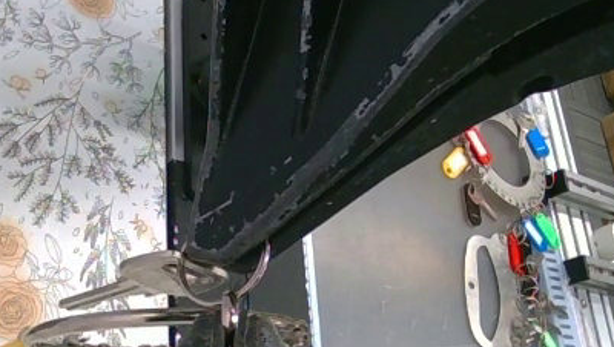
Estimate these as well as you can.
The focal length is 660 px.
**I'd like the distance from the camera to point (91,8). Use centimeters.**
around 51.8 cm

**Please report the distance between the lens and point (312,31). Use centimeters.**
around 14.0 cm

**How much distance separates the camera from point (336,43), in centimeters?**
around 14.3 cm

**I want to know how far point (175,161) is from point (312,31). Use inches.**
around 14.9 in

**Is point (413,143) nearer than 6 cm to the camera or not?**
no

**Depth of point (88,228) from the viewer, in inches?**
around 17.3 in

